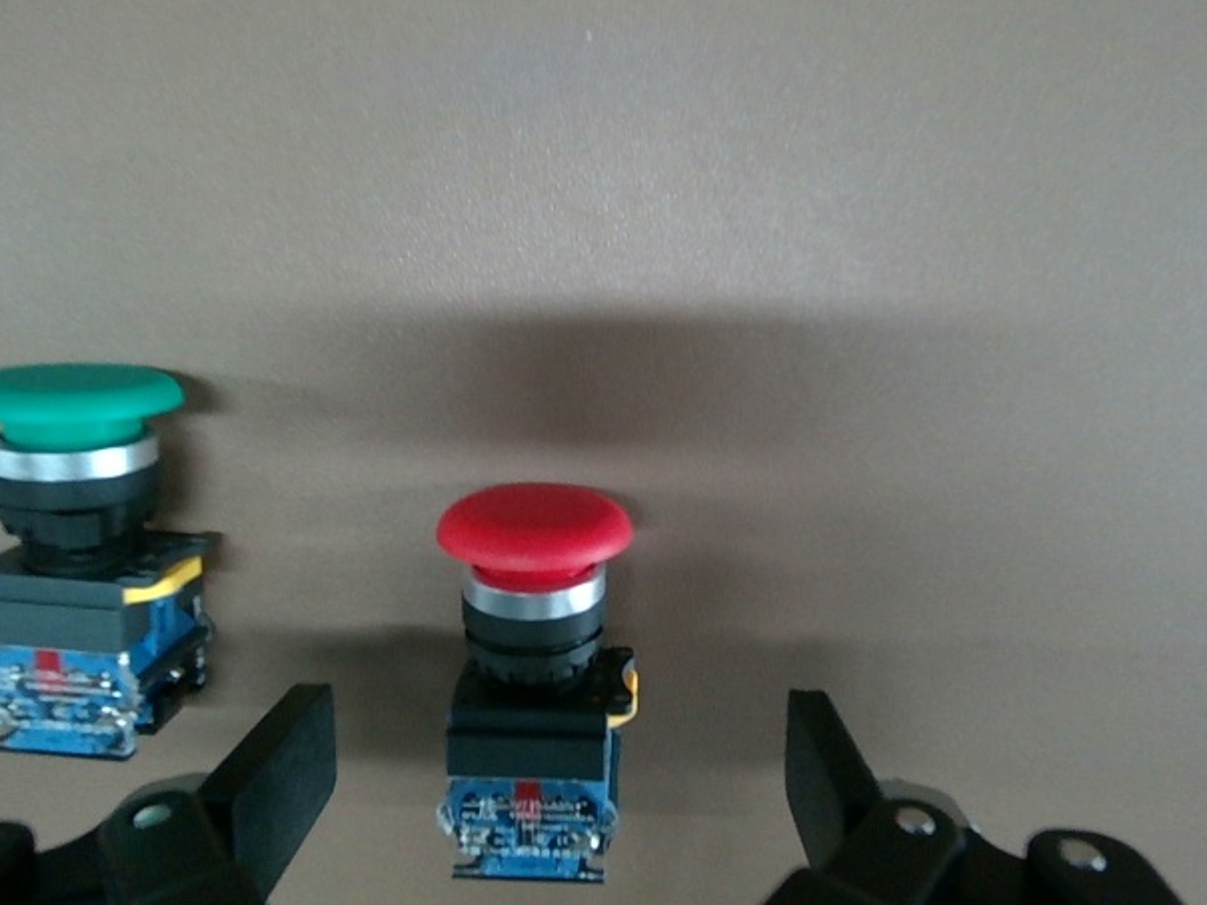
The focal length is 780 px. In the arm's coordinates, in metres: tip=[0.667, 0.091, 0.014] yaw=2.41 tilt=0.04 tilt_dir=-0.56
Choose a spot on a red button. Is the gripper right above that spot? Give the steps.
Red button: pixel (536, 606)
Going straight down, the gripper lands at: (567, 710)
Error right in the image: about -0.003 m
Error up in the image: about 0.028 m
Image right, in the arm's axes = (cos(yaw), sin(yaw)) = (cos(2.41), sin(2.41)) = (-0.744, 0.668)
Image up, in the arm's axes = (-sin(yaw), cos(yaw)) = (-0.668, -0.744)
Move = error right * image right + error up * image up = -0.003 * (-0.744, 0.668) + 0.028 * (-0.668, -0.744) = (-0.016, -0.023) m
Target = tip + move = (0.667, 0.091) + (-0.016, -0.023) = (0.651, 0.068) m
Distance to move = sqrt((-0.016)^2 + (-0.023)^2) = 0.028 m
Lined up (within 0.02 m)? 0.028 >= 0.02, so no
